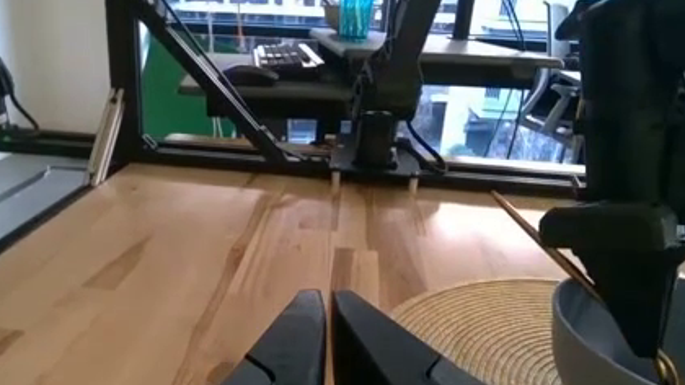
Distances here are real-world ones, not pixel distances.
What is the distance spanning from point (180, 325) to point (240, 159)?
39.4cm

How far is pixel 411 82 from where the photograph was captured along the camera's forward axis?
70.5 cm

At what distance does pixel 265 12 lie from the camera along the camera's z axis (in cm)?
333.7

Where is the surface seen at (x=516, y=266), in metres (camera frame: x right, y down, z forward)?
(0.170, 0.074, 0.547)

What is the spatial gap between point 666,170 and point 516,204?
0.42 metres

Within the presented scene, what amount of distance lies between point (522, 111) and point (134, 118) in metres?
2.74

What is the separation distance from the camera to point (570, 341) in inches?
11.99

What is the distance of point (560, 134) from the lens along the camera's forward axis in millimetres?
2757

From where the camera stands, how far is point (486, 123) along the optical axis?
10.639 ft

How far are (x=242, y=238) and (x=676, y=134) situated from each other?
37.5cm

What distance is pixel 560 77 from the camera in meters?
2.82

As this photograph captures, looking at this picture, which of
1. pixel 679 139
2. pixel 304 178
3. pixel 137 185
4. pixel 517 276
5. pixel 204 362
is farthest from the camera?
pixel 304 178

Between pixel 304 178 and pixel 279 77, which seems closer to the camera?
pixel 304 178

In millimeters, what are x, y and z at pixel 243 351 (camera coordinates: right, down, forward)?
(-70, 113, 368)

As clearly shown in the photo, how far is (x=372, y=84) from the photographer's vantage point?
0.71m

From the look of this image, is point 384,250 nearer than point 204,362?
No

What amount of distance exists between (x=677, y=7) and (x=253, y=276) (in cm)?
34.8

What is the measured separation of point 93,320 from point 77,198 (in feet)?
0.91

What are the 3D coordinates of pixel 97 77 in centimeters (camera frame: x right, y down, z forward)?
(-147.8, -69.4, 308.4)

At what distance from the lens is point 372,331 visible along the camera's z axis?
0.09 m

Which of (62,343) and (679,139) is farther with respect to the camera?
(62,343)

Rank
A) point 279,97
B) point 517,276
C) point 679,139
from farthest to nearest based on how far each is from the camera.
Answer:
1. point 279,97
2. point 517,276
3. point 679,139

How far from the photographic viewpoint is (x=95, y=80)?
3.09 m
